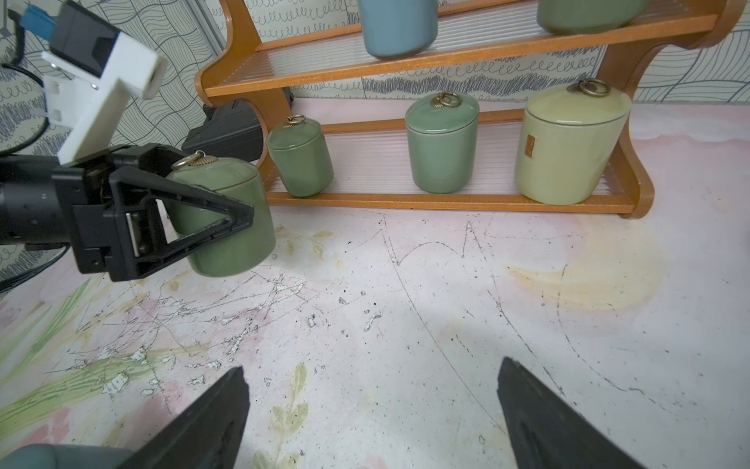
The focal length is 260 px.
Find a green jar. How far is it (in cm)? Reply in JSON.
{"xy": [443, 116], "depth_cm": 27.2}
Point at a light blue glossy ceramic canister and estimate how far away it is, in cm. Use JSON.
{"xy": [399, 23], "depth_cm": 23.1}
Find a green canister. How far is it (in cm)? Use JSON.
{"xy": [576, 116], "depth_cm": 22.3}
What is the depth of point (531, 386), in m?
0.077
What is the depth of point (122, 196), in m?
0.153
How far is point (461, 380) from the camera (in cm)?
22.2
